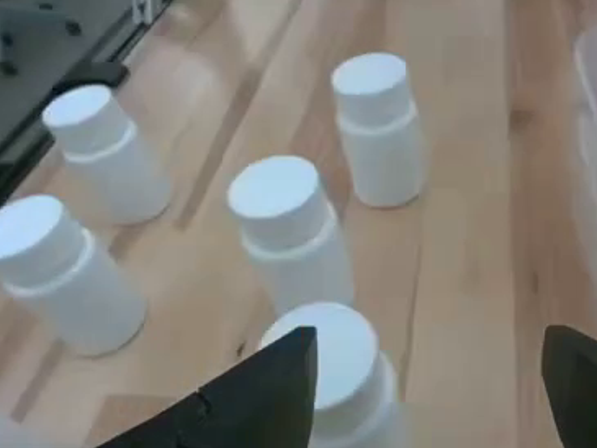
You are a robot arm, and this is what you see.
What depth would a depth sensor at the camera report for the surface at (46, 429)?
(A) 79 mm
(B) 45 mm
(C) 138 mm
(D) 243 mm
(D)

Distance from camera: which is greater, the surface at (167, 25) or the surface at (455, 399)?
(A) the surface at (455, 399)
(B) the surface at (167, 25)
(B)

What's the distance to the surface at (586, 295) from the camera position?
(A) 98 mm
(B) 214 mm
(C) 468 mm
(D) 1025 mm
(B)

Tell me if the surface at (208, 254) is nearer to the camera than 400 mm.
(A) Yes
(B) No
(A)

The surface at (120, 416) is how far from the camera?
(A) 152 mm
(B) 237 mm
(C) 369 mm
(B)

